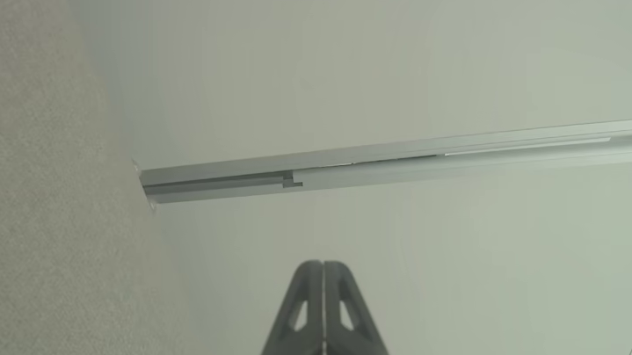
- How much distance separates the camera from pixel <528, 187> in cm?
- The camera is 66.1 cm from pixel <528, 187>.
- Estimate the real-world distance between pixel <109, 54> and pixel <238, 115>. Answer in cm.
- It's about 18.3 cm.
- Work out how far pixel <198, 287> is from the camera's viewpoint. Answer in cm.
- 76.0 cm from the camera.
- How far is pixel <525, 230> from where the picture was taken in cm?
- Pixel <525, 230> sits about 69.3 cm away.
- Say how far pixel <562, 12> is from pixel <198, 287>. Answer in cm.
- About 69.5 cm, straight-line.
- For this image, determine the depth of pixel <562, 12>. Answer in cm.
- Maybe 55.5 cm.
